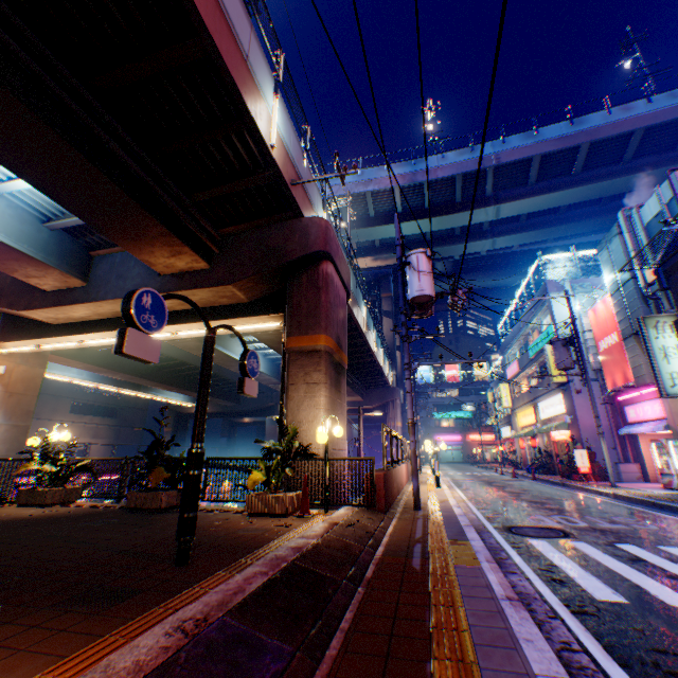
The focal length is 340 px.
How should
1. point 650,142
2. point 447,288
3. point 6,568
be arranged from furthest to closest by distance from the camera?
point 447,288 > point 650,142 > point 6,568

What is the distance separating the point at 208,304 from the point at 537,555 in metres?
12.3

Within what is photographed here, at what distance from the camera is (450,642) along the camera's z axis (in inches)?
110

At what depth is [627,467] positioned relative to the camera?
18672 mm

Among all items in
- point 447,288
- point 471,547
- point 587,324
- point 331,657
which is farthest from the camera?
point 447,288

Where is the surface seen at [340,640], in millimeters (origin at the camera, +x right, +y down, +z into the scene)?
(13, 2533, 2850)

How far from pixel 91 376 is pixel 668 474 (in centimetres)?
4004

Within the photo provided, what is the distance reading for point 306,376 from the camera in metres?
10.6

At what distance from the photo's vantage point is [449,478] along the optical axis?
81.0 ft

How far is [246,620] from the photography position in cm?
280

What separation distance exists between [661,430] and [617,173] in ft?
77.6

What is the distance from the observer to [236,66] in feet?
25.2

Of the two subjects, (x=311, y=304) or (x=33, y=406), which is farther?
(x=33, y=406)

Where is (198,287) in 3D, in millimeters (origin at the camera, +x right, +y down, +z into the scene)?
(-4927, -1803, 11898)

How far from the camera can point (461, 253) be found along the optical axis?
38.6 meters

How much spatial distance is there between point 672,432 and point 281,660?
20.0 meters

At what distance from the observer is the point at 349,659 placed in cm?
258

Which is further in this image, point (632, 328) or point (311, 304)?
point (632, 328)

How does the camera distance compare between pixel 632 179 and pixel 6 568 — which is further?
pixel 632 179

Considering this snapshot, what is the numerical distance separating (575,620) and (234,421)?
205ft

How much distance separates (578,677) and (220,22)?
1120 cm

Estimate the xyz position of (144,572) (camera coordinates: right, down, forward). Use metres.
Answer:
(-2.28, 2.74, 3.97)

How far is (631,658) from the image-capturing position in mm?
2951
